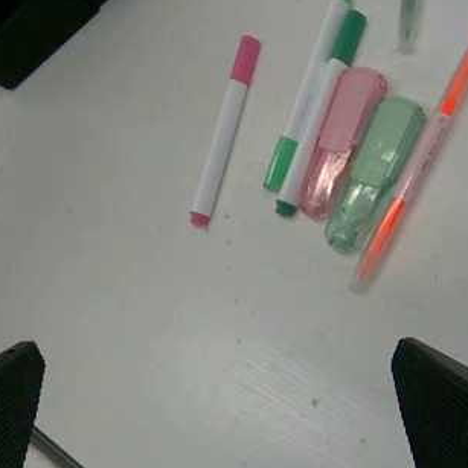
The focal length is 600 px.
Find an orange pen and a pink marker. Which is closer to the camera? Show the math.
Orange pen: pixel (435, 131), depth: about 30.1 cm
Pink marker: pixel (201, 209), depth: about 36.6 cm
Depths: 30.1 < 36.6
Closer: orange pen
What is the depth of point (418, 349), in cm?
13.3
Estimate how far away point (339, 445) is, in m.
0.306
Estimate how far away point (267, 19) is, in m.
0.376
